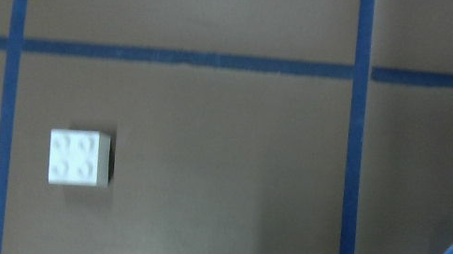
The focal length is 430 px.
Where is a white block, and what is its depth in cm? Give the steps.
Position in the image: (77, 162)
Edges: (50, 156), (109, 159)
Size in pixels = √((109 − 50)² + (159 − 156)²) = 59 px
Real size ≈ 3.9 cm
Distance = focal length × real size ÷ size in pixels = 430 × 3.9 ÷ 59 = 28.4 cm
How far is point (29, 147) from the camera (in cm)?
29.7
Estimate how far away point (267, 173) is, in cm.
28.8
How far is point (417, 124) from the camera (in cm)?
28.5
